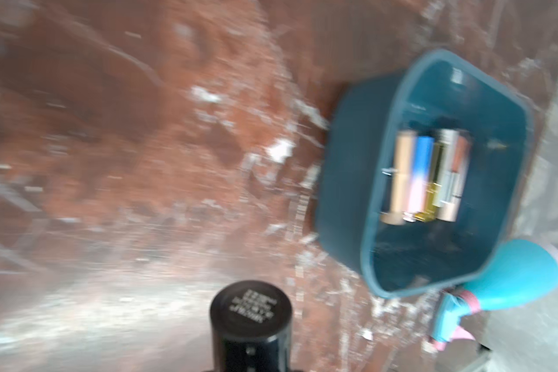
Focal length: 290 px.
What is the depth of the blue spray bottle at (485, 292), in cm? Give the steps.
Physical size: about 20.7 cm
Opposite edges: (433, 325), (556, 249)
Size in pixels = sqrt((556 - 433)^2 + (325 - 249)^2) = 145 px
Distance from the camera = focal length * physical size / size in pixels = 290 * 20.7 / 145 = 41.4 cm
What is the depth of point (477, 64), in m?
0.341
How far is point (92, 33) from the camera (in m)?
0.143
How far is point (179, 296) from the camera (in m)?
0.202
